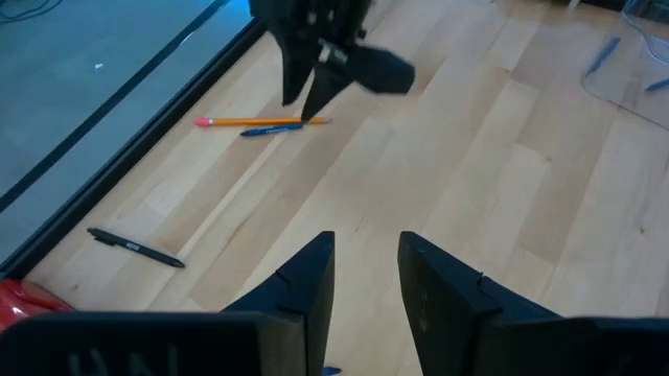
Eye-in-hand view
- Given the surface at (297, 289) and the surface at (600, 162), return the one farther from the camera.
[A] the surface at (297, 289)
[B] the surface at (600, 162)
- [B] the surface at (600, 162)
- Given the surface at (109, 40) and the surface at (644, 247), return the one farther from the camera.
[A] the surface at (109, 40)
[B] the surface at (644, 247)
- [A] the surface at (109, 40)
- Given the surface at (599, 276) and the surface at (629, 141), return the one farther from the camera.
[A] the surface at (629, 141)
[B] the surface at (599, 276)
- [A] the surface at (629, 141)
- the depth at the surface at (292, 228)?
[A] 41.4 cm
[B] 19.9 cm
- [A] 41.4 cm
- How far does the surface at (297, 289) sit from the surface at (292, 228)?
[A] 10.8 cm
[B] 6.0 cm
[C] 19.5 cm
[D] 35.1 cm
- [D] 35.1 cm
